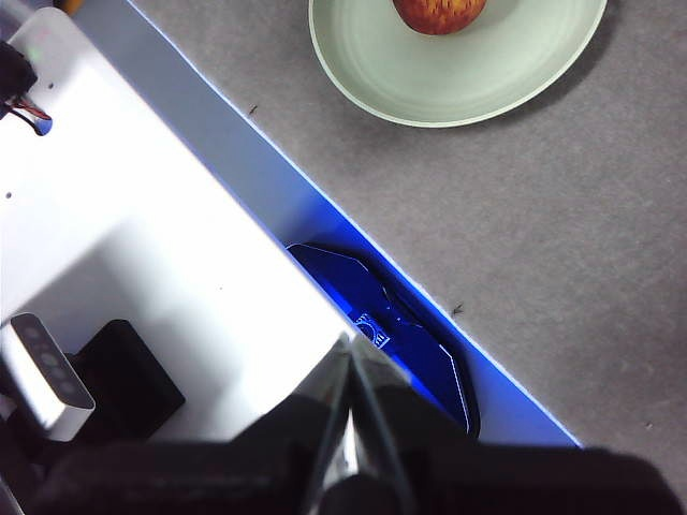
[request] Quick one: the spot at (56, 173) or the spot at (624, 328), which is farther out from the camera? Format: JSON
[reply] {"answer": "spot at (56, 173)"}
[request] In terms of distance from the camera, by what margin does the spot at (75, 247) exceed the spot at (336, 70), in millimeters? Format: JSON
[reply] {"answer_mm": 53}
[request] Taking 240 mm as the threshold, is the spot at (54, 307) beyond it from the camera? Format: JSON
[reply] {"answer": true}
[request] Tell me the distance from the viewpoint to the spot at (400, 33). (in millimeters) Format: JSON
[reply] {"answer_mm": 357}
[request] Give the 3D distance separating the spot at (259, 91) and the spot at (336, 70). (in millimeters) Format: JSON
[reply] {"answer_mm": 69}
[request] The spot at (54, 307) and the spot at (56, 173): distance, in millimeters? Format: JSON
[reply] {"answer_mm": 115}
